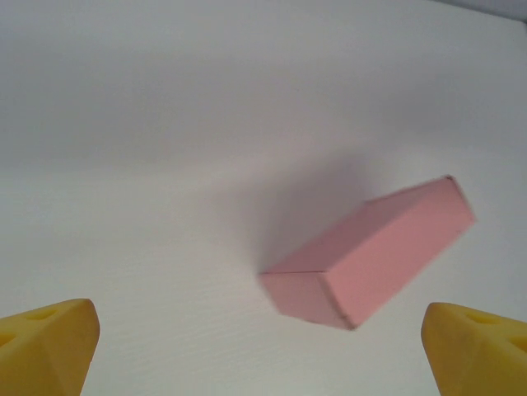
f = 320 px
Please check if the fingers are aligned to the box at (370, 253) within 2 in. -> No
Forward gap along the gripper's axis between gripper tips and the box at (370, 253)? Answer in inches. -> Around 4.6 in to go.
